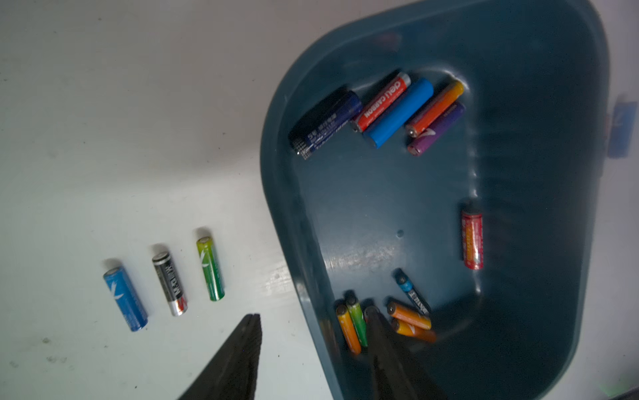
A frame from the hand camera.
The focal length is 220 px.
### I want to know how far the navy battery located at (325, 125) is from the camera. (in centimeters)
13.3 cm

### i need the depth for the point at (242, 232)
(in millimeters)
157 mm

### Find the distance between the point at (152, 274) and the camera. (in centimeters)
15.4 cm

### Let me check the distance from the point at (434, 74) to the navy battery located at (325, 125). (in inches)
3.2 in

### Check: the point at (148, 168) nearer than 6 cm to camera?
no

